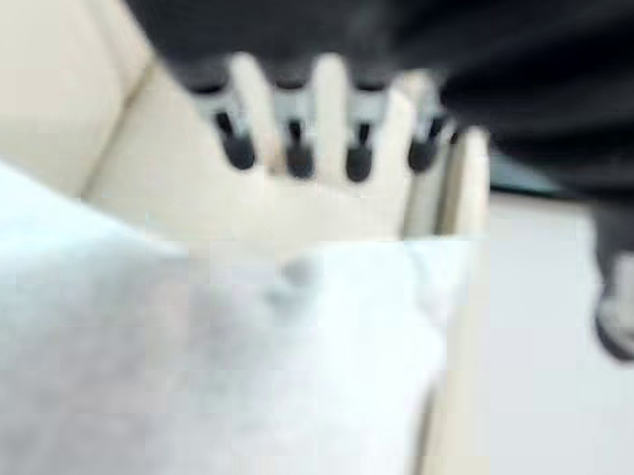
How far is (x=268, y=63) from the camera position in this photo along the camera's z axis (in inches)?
3.78

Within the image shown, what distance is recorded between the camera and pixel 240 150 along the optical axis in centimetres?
17.3

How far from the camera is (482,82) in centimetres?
6.2

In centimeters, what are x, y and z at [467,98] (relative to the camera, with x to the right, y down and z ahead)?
(2.5, -2.3, 6.7)

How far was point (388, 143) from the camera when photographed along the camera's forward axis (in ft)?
1.614

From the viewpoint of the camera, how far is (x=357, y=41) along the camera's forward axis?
77 mm

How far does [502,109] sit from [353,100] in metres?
0.086

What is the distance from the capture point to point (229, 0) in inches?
3.00

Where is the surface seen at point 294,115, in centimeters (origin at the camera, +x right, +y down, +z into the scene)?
(-0.8, -4.3, 14.2)

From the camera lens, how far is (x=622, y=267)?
127mm

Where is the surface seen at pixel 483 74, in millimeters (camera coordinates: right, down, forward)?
(25, -24, 60)

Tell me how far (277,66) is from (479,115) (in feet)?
0.164

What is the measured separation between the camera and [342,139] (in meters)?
0.452

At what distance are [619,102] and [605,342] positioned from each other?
161 mm

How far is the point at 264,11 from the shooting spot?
7.6 centimetres

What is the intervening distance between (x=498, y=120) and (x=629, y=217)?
0.049 meters

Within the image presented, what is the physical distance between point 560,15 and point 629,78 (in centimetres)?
1.3
